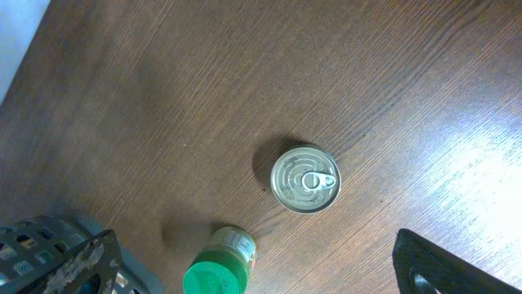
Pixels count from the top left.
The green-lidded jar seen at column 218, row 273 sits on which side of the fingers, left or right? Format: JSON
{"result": "left"}

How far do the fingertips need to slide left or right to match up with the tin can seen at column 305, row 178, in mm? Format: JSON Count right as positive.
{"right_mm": 50}

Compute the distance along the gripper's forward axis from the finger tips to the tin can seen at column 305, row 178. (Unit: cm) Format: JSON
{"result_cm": 17.8}

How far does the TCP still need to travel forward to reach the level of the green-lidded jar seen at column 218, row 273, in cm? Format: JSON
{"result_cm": 12.2}

